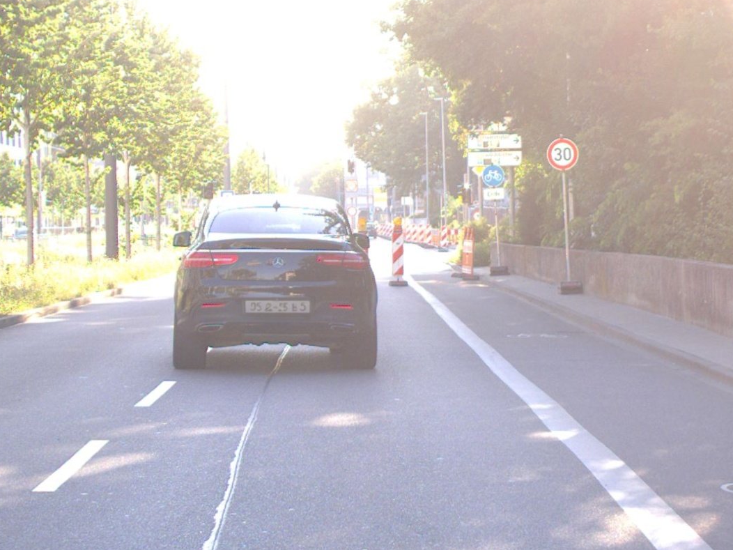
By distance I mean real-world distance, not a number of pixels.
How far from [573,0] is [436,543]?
3888 centimetres

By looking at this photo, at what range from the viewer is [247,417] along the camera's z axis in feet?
58.8

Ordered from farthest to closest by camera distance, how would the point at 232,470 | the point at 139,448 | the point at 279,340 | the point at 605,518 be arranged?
1. the point at 279,340
2. the point at 139,448
3. the point at 232,470
4. the point at 605,518

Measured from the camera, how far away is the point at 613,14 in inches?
1714

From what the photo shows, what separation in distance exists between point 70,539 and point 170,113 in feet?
181

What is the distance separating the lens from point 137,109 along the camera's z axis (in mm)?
56132

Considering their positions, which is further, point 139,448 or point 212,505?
point 139,448

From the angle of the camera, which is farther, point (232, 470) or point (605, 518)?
point (232, 470)

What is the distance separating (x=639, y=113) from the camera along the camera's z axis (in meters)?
41.1

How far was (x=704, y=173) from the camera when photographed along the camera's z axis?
1438 inches

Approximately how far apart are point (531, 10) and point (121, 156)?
11899 millimetres

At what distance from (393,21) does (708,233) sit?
31.3 metres

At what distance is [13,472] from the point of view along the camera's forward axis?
14.0 meters

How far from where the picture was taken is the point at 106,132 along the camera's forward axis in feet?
186

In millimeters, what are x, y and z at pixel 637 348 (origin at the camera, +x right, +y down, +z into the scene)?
(3178, 850, 28053)

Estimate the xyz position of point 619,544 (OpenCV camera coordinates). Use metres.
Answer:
(1.17, 1.23, 11.04)

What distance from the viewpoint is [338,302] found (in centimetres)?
2228

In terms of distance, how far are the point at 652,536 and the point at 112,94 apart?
35902mm

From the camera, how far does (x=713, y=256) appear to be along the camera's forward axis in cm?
3218

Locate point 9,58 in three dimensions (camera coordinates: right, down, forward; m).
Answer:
(-5.37, -3.23, 35.93)

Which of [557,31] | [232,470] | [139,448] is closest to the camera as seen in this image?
[232,470]

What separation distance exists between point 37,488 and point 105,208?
143ft
